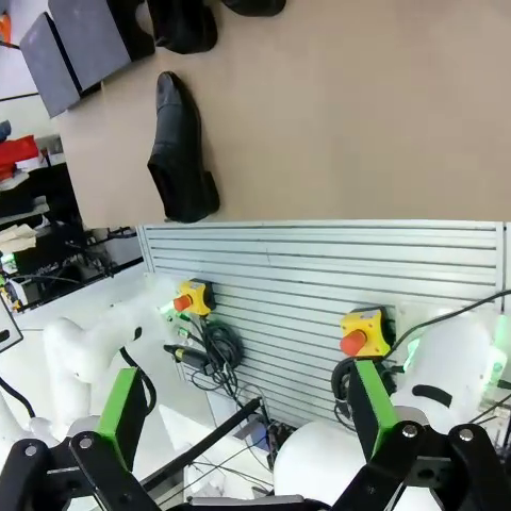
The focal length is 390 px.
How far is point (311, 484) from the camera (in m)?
0.349
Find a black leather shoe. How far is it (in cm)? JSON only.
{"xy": [184, 185], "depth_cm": 64.1}
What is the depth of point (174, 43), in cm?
51.5
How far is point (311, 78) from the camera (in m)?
0.481
